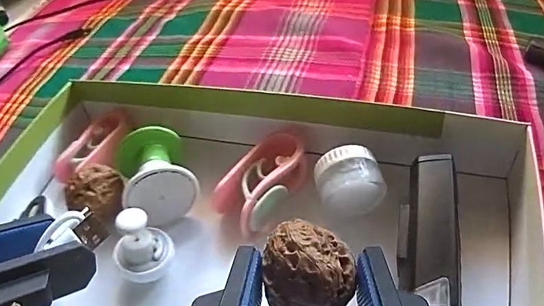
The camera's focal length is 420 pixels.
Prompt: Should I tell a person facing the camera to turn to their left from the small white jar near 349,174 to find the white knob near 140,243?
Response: no

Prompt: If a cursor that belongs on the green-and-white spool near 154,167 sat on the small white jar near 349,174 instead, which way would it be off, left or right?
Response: right

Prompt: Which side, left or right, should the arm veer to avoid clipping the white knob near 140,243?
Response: right

